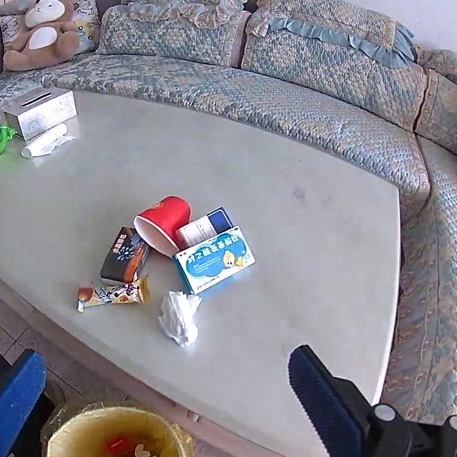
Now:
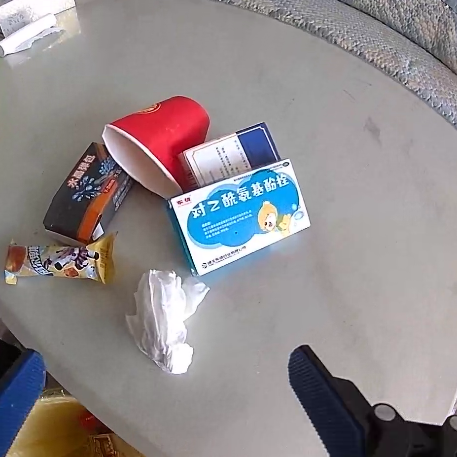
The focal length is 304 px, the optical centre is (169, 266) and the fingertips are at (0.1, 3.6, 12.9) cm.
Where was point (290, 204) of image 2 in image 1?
[241, 251]
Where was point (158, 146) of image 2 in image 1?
[165, 227]
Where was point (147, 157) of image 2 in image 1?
[160, 233]
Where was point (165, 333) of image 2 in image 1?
[183, 318]
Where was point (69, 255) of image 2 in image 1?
[122, 288]
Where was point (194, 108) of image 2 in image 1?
[181, 203]
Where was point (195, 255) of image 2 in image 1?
[192, 282]
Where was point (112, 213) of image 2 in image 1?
[141, 266]
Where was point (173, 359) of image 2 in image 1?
[188, 332]
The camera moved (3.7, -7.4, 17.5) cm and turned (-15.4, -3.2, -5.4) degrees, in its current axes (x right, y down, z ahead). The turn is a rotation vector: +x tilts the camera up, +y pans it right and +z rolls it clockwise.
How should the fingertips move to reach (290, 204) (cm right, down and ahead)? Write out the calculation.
Same point in image 1: (241, 251)
Lens distortion: too large to triangulate
Depth ~ 22.9 cm
Right of the camera ~ 9.7 cm
Down from the camera ~ -5.0 cm
Offset = (right, down, depth) - fingertips = (9.7, -5.0, 22.9) - (0.1, 3.6, 12.9) = (9.6, -8.6, 10.0) cm
Would the fingertips close on that exact spot? no
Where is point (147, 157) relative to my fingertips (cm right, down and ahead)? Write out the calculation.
Same point in image 1: (160, 233)
Lens distortion: small
With the camera's turn undone = (160, 233) rotated by (15.4, 3.2, 5.4) degrees = (184, 146)
Parallax in x = 184 - 147 = 37 px
Pixels from centre = 184 - 169 = 15 px
Depth = (focal length * move right - pixels from centre * move ahead) / parallax = (304 * 3.7 - 15 * 17.5) / 37 = (1124.8 - 262.5) / 37 = 862.3 / 37 = 23.3 cm
Right of the camera ~ -1.8 cm
Down from the camera ~ -8.8 cm
Offset = (right, down, depth) - fingertips = (-1.8, -8.8, 23.3) - (0.1, 3.6, 12.9) = (-1.9, -12.4, 10.4) cm
Would the fingertips close on that exact spot? no
